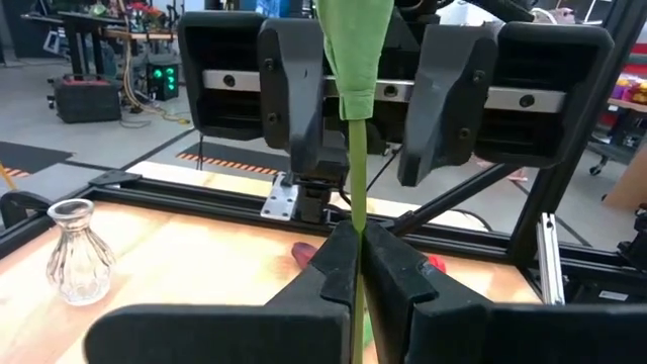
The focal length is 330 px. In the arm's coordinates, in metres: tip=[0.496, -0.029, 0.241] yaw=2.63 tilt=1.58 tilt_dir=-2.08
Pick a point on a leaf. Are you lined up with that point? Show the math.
Leaf: at (353, 45)
Going straight down, the gripper lands at: (356, 242)
Error right in the image ≈ -0.011 m
Error up in the image ≈ -0.001 m
Image right, in the arm's axes = (cos(yaw), sin(yaw)) = (cos(2.63), sin(2.63)) = (-0.872, 0.490)
Image up, in the arm's axes = (-sin(yaw), cos(yaw)) = (-0.490, -0.872)
Move = error right × image right + error up × image up = -0.011 × (-0.872, 0.490) + (-0.001) × (-0.490, -0.872) = (0.010, -0.005) m
Target = tip + move = (0.496, -0.029) + (0.010, -0.005) = (0.506, -0.034) m
Distance to move = √(0.010² + (-0.005)²) = 0.011 m
Lined up (within 0.02 m)? 0.011 < 0.02, so yes
